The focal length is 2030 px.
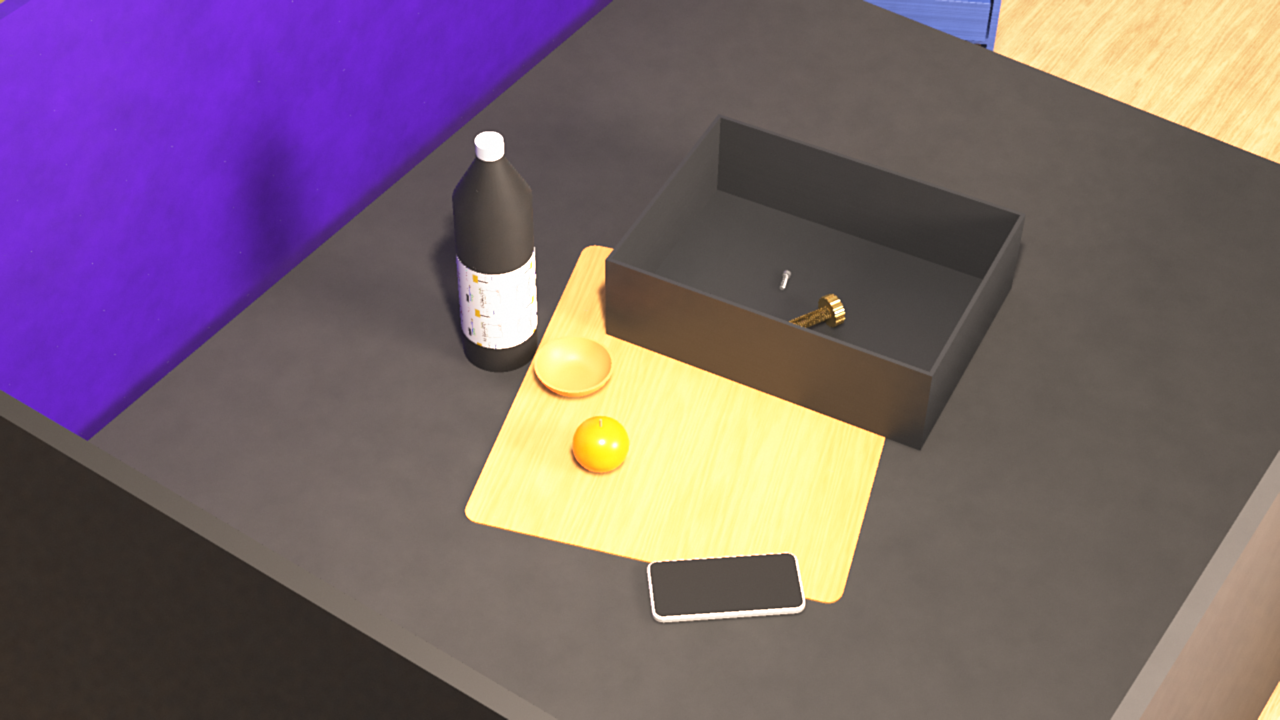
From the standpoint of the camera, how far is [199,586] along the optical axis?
160.5 centimetres

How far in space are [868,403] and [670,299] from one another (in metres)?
0.25

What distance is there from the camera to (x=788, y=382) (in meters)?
2.31

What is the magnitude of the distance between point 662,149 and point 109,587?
115.2 cm

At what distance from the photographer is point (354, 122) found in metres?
2.51

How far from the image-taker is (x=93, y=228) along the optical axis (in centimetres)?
218.2

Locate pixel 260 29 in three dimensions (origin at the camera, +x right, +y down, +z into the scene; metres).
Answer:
(-0.426, -0.371, 2.280)

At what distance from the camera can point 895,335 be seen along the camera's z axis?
2.41 m

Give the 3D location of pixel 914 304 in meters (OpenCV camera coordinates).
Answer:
(0.330, -0.067, 2.446)

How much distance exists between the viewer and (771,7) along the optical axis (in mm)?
2877

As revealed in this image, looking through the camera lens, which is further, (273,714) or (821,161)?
(821,161)

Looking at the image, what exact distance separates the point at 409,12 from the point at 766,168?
0.48m

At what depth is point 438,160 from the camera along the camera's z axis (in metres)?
2.63

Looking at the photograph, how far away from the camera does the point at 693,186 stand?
8.211 feet

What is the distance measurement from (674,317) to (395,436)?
34.5 centimetres

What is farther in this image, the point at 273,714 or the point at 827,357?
the point at 827,357

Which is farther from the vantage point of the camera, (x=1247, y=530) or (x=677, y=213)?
(x=677, y=213)
